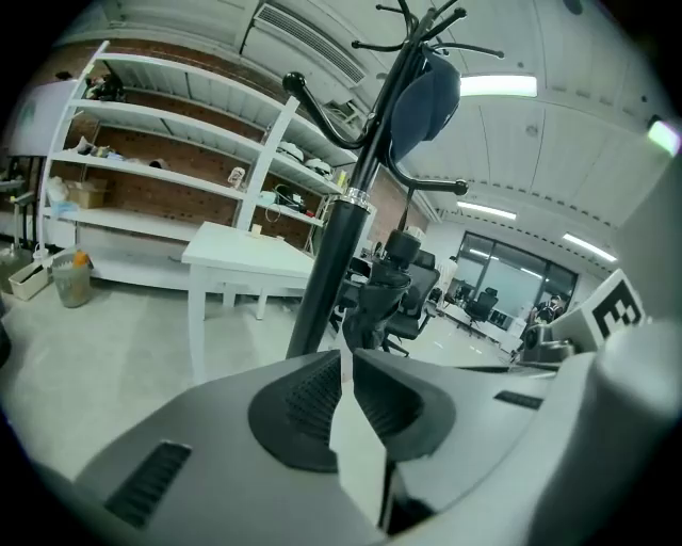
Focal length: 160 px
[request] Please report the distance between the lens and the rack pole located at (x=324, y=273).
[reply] 0.21 meters
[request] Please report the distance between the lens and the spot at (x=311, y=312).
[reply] 0.22 meters
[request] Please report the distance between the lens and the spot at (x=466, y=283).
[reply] 3.85 meters
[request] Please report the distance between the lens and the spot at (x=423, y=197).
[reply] 3.26 meters
